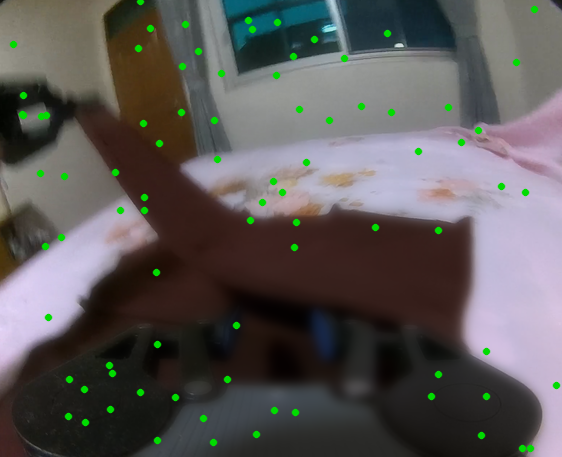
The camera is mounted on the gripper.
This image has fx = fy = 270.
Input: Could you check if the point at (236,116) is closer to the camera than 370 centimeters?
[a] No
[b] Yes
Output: [b] Yes
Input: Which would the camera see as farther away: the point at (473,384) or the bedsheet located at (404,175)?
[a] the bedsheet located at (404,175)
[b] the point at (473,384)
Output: [a] the bedsheet located at (404,175)
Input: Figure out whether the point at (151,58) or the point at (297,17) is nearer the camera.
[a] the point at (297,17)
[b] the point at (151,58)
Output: [a] the point at (297,17)
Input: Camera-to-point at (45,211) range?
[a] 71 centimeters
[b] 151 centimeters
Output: [b] 151 centimeters
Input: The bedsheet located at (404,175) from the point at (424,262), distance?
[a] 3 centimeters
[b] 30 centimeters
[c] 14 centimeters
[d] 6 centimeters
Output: [b] 30 centimeters
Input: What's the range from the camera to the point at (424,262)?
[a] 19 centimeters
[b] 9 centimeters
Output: [a] 19 centimeters
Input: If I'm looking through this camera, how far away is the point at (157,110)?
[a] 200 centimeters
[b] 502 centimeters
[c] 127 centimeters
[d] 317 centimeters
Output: [a] 200 centimeters
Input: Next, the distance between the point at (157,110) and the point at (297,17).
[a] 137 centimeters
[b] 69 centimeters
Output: [a] 137 centimeters
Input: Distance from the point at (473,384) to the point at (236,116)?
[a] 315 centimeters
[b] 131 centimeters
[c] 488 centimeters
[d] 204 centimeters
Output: [d] 204 centimeters
